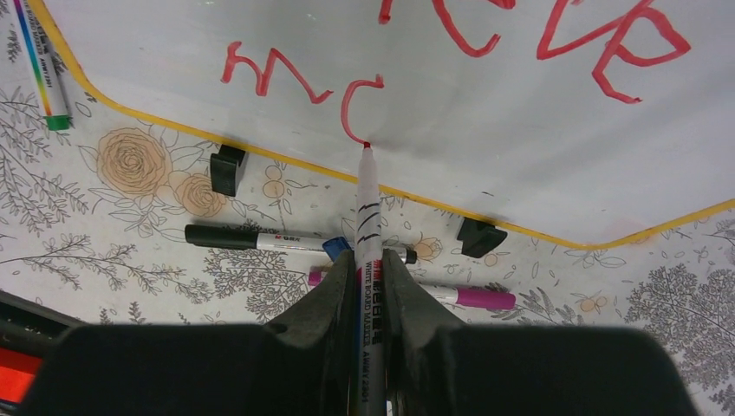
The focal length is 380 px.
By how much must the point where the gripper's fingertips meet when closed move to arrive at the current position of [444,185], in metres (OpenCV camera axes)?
(0.039, -0.032, 0.045)

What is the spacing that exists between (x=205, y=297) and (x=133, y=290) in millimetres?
45

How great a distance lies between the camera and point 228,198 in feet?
0.738

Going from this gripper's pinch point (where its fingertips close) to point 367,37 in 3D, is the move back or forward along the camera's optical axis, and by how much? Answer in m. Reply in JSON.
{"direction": "back", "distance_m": 0.026}

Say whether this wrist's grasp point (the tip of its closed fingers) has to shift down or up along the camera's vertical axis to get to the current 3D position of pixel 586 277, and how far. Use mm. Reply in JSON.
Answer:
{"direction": "down", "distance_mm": 29}

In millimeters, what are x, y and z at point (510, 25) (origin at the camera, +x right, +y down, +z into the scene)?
(41, -55, 110)

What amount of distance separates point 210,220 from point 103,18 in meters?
0.120

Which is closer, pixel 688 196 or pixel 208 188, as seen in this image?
pixel 688 196

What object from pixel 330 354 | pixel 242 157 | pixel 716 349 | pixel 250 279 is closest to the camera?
pixel 330 354

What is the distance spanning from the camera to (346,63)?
134mm

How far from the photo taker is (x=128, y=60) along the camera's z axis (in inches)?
5.94

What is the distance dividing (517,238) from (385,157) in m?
0.125

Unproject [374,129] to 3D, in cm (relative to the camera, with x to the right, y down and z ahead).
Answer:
(0.2, -3.6, 16.5)

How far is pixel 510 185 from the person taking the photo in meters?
0.184

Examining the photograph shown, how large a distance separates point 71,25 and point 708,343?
1.493 feet

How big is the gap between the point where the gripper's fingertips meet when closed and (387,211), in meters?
0.091

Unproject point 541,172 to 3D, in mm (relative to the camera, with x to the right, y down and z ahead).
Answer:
(77, -18, 169)

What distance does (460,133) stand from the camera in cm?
15.7

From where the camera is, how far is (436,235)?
0.808 feet

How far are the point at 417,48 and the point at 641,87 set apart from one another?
0.243ft

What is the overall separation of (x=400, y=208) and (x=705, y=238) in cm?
22.7

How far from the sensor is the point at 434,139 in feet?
0.535

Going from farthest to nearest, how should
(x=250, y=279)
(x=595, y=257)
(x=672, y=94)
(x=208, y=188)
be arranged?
1. (x=595, y=257)
2. (x=250, y=279)
3. (x=208, y=188)
4. (x=672, y=94)

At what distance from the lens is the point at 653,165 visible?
0.151m

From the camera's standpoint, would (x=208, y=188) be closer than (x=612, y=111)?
No

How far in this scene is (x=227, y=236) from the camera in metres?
0.223

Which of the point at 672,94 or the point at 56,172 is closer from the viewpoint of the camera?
the point at 672,94
